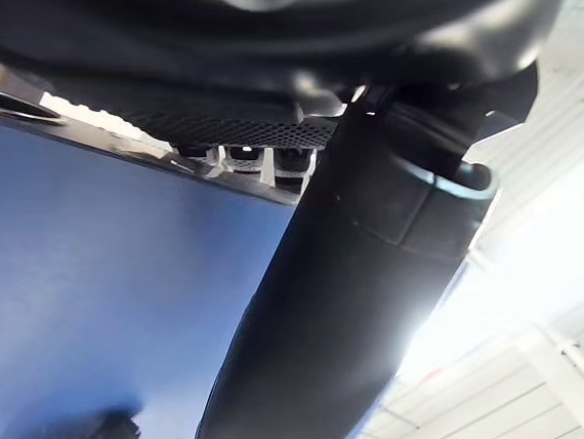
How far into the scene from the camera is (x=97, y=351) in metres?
0.104

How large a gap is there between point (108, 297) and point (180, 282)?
0.075 feet

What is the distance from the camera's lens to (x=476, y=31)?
0.042 meters

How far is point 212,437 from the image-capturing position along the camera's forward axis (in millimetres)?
67

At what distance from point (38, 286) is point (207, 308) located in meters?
0.050

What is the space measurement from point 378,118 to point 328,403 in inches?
2.18

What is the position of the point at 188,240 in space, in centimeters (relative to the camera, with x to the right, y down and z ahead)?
(-3.3, 0.7, 9.7)

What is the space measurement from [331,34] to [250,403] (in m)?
0.068

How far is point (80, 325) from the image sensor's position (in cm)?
9.9

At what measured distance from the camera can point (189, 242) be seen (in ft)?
0.320

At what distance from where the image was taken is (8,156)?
77mm

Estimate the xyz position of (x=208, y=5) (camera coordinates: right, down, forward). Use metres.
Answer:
(-0.011, -0.027, 0.041)

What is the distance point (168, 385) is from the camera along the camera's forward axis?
0.398 feet

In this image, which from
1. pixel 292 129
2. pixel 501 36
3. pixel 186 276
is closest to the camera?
pixel 501 36

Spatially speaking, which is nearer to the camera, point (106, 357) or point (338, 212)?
point (338, 212)

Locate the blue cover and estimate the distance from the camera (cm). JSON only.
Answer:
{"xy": [79, 287], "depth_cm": 9.5}

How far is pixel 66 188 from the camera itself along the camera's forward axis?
0.082m

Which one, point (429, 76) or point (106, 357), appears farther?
point (106, 357)
